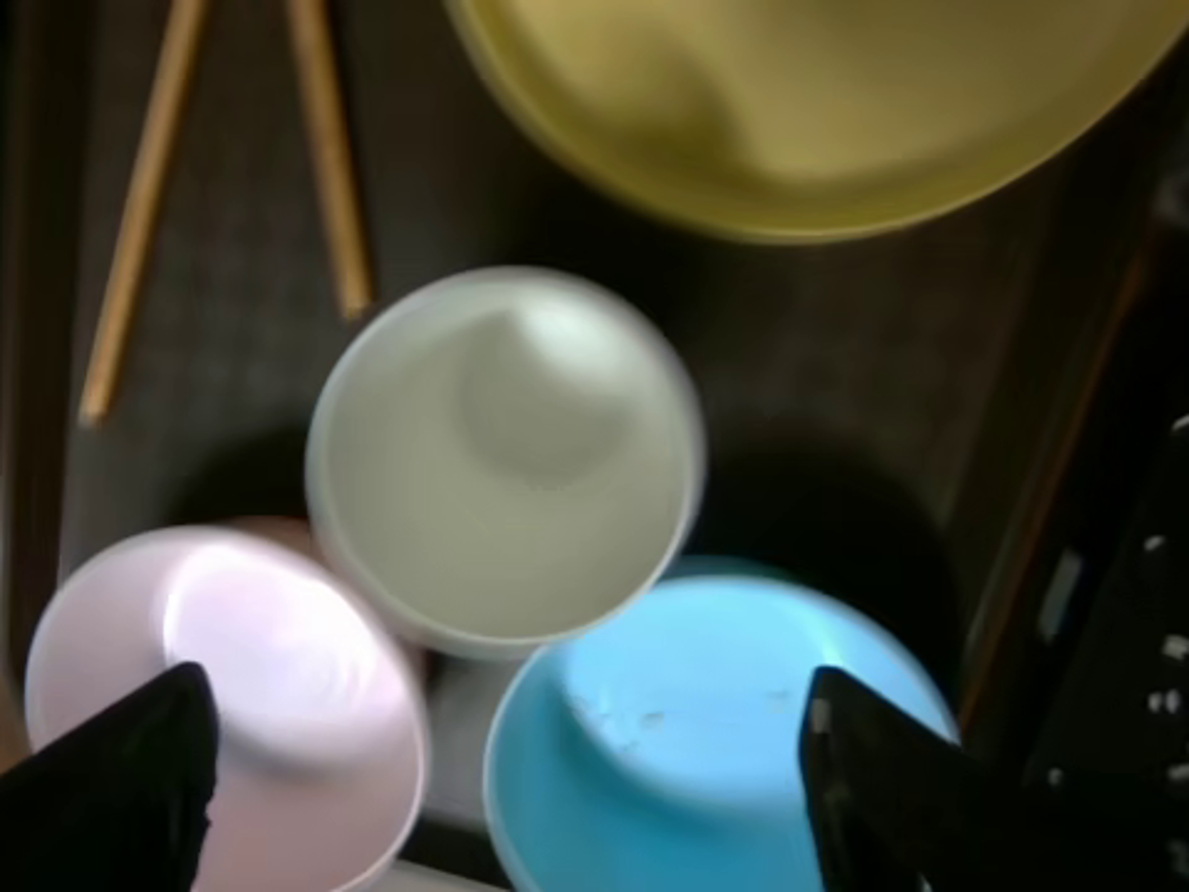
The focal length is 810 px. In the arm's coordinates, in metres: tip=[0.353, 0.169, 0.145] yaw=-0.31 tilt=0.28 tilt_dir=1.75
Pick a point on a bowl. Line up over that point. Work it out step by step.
Bowl: pixel (509, 432)
Spot straight below the gripper: (566, 475)
Offset right in the image ~ -0.017 m
Offset up in the image ~ 0.011 m
Image right, in the arm's axes = (cos(yaw), sin(yaw)) = (cos(-0.31), sin(-0.31)) = (0.952, -0.305)
Image up, in the arm's axes = (-sin(yaw), cos(yaw)) = (0.305, 0.952)
Move = offset right * image right + offset up * image up = -0.017 * (0.952, -0.305) + 0.011 * (0.305, 0.952) = (-0.013, 0.016) m
Goal = tip + move = (0.353, 0.169) + (-0.013, 0.016) = (0.340, 0.185) m
Length of the move = sqrt((-0.013)**2 + 0.016**2) = 0.021 m
Lined up before moving (within 0.02 m)? 0.021 >= 0.02, so no
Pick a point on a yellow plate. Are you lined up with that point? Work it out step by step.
Yellow plate: pixel (779, 120)
Spot straight below the gripper: (566, 475)
Offset right in the image ~ 0.054 m
Offset up in the image ~ 0.097 m
Image right, in the arm's axes = (cos(yaw), sin(yaw)) = (cos(-0.31), sin(-0.31)) = (0.952, -0.305)
Image up, in the arm's axes = (-sin(yaw), cos(yaw)) = (0.305, 0.952)
Move = offset right * image right + offset up * image up = 0.054 * (0.952, -0.305) + 0.097 * (0.305, 0.952) = (0.081, 0.076) m
Goal = tip + move = (0.353, 0.169) + (0.081, 0.076) = (0.434, 0.245) m
Length of the move = sqrt(0.081**2 + 0.076**2) = 0.111 m
Lined up (within 0.02 m)? 0.111 >= 0.02, so no
